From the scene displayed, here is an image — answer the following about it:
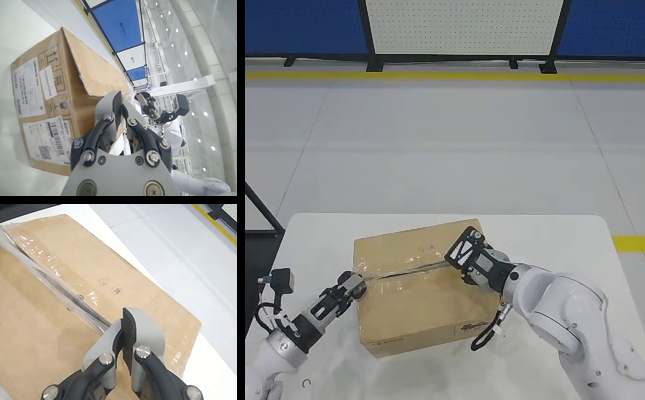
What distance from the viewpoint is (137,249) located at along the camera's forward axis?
48.99 inches

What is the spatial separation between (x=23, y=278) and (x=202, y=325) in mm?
1144

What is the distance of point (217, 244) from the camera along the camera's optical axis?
57.21 inches

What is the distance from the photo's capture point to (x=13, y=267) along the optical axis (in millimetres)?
211

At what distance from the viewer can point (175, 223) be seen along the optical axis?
1.47 meters

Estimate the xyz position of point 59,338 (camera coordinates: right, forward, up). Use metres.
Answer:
(-0.073, 0.184, -0.047)

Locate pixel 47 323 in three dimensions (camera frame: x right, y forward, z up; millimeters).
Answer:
(-91, 190, -29)

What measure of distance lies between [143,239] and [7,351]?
1318mm

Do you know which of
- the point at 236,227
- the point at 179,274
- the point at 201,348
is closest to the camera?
the point at 201,348

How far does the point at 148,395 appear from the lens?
0.07 meters

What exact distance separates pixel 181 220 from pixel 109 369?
1787mm

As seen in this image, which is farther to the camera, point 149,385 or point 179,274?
point 179,274

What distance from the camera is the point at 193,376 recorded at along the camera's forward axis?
1.114ft

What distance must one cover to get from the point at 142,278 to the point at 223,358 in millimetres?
1106

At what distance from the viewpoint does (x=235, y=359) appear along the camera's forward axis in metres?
0.98

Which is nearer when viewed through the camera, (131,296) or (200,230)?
(131,296)

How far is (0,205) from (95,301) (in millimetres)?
1039

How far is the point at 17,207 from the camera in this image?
33.61 inches

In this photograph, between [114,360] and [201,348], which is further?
[201,348]

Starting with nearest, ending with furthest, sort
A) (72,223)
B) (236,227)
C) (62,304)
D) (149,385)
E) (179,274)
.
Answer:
1. (149,385)
2. (62,304)
3. (72,223)
4. (179,274)
5. (236,227)

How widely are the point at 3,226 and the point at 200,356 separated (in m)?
0.48

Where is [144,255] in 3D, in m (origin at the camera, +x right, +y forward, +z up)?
(0.203, 1.228, 0.365)

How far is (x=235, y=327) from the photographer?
1089 millimetres
